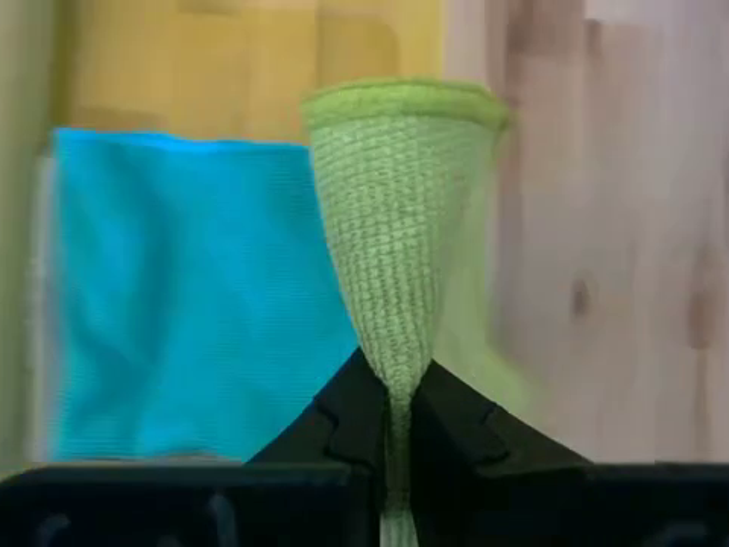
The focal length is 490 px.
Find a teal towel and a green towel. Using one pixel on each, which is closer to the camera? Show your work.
Teal towel: at (208, 335), depth ≈ 22.5 cm
Green towel: at (404, 131), depth ≈ 8.8 cm
Compare the depths: 8.8 < 22.5
Answer: green towel
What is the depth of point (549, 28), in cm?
26.5
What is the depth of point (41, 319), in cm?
22.2
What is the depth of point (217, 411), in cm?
21.6
